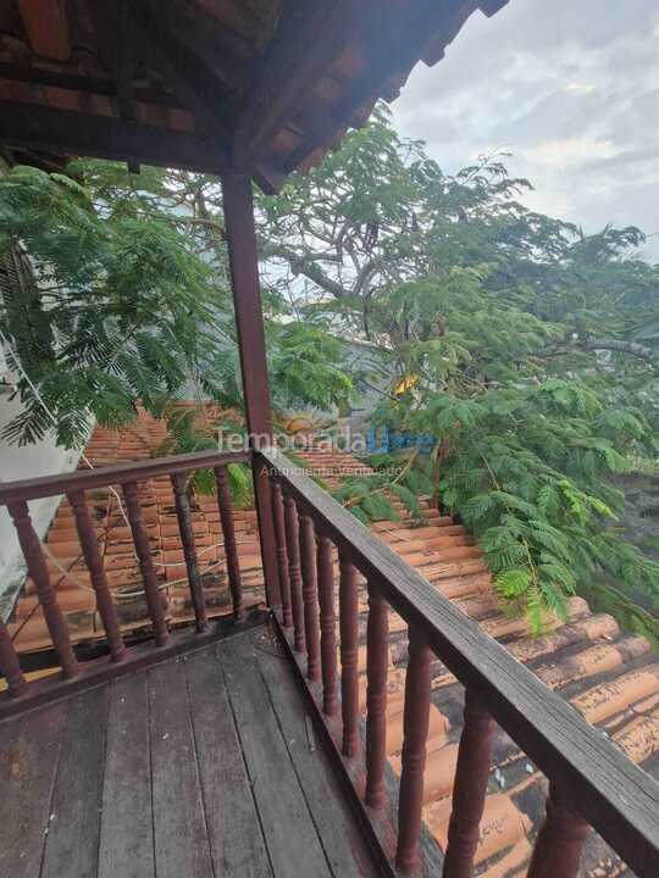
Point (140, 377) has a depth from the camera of 228.1 centimetres.
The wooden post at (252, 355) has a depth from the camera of 226.8 centimetres.
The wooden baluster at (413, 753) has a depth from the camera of 120.2 centimetres.
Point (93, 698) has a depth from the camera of 202.3 centimetres.
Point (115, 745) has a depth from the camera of 182.1 centimetres.
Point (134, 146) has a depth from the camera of 194.0 centimetres.
